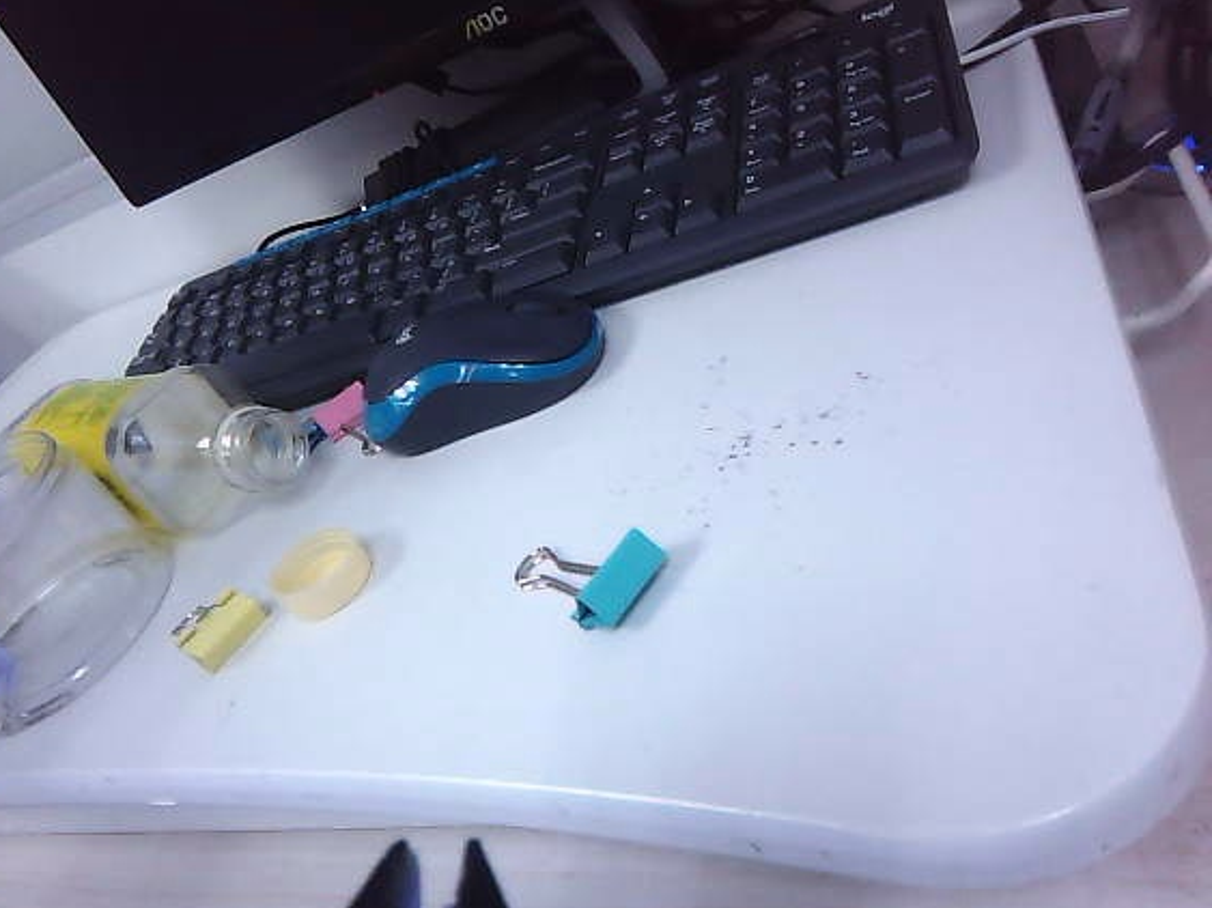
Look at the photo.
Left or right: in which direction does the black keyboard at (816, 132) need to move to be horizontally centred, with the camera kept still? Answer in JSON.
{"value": "left"}
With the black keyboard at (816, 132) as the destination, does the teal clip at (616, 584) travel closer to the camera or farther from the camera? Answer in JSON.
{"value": "farther"}
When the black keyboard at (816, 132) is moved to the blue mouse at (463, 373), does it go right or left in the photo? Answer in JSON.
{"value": "left"}
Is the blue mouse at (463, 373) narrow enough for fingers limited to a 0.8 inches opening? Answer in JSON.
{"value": false}
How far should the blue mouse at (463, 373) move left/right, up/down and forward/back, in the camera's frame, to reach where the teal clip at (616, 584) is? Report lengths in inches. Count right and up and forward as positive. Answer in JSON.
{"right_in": 2, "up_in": -2, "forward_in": -4}
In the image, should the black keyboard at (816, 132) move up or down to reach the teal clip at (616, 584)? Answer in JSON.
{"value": "down"}
